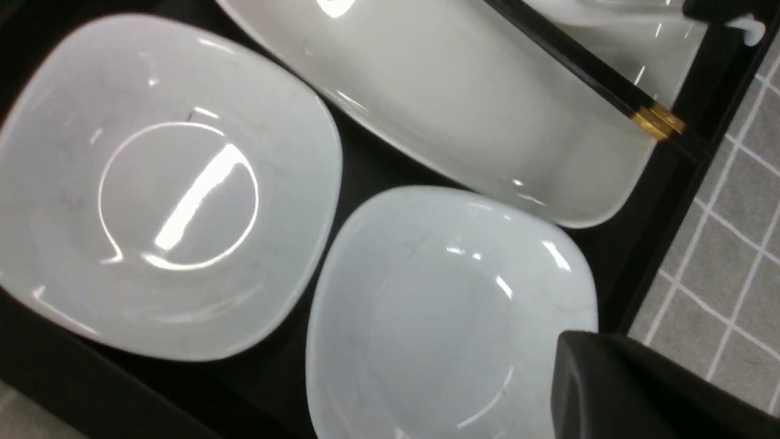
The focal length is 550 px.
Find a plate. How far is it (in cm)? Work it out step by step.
Location: (172, 147)
Edges: (106, 344), (216, 36)
Span in pixels = √((216 - 106)² + (344 - 36)²) = 327 px
Actual span ≈ 13.0 cm
Distance = focal length × actual span / span in pixels = 550 × 13.0 / 327 = 21.9 cm
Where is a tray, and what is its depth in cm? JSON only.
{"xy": [123, 395], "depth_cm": 20.3}
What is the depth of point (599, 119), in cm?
29.0
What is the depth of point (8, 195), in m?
0.205
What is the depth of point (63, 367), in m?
0.201
